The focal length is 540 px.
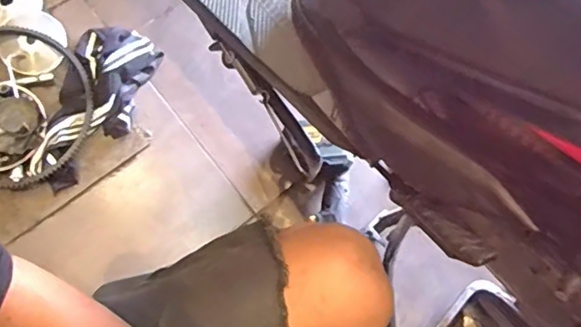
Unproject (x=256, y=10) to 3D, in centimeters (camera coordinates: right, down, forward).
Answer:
(-4.2, -18.5, 64.4)

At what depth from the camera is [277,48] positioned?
617mm

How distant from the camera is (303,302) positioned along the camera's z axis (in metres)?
0.452

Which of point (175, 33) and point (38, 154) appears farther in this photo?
point (175, 33)

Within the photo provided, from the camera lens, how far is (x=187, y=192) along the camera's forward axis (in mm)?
916

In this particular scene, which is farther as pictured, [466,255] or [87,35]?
[87,35]

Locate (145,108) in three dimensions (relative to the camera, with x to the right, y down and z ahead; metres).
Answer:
(-0.261, -0.099, 0.951)

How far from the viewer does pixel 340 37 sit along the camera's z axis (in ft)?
1.776

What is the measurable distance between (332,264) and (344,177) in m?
0.465

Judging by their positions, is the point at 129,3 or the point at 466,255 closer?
the point at 466,255

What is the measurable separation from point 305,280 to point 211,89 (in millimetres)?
613

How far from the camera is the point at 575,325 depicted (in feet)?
2.360

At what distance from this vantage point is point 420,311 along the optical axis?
910 mm

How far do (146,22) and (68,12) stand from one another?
151mm

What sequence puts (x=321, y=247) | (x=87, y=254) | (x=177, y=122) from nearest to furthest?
1. (x=321, y=247)
2. (x=87, y=254)
3. (x=177, y=122)

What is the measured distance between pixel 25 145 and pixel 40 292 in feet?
1.746

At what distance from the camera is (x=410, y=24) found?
44.1cm

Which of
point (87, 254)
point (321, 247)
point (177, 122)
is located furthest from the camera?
point (177, 122)

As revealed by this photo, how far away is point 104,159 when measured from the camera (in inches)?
36.01

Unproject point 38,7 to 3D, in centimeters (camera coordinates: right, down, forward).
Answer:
(-47.4, -29.5, 97.6)

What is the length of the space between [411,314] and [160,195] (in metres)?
0.462

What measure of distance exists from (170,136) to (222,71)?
0.531 ft

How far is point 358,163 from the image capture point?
946mm
